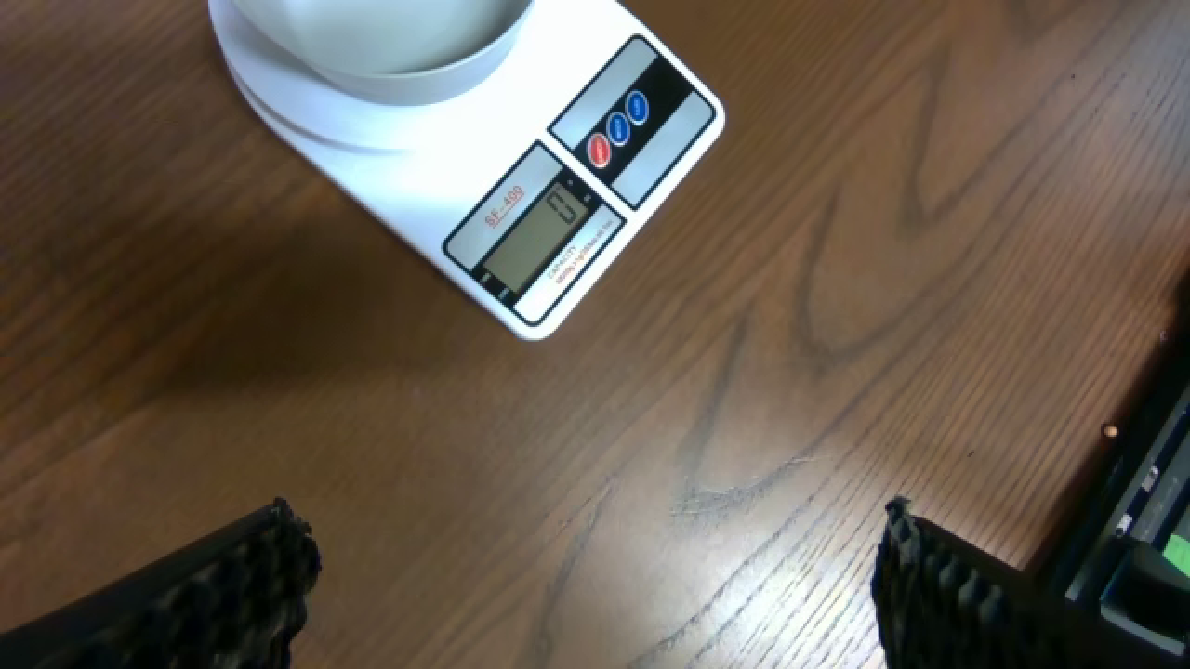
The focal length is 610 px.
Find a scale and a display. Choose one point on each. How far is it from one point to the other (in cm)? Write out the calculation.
Scale: pixel (517, 175), depth ~ 27.1 cm
Display: pixel (530, 244), depth ~ 27.2 cm
Difference in the image plane ~ 3.1 cm
Depth difference = 27.2 - 27.1 = 0.1 cm
Straight-line distance = sqrt(difference in the image plane**2 + depth difference**2) = sqrt(3.1**2 + 0.1**2) = 3.1 cm
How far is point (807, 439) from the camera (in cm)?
30.0
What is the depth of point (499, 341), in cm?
28.4
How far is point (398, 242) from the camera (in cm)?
28.2
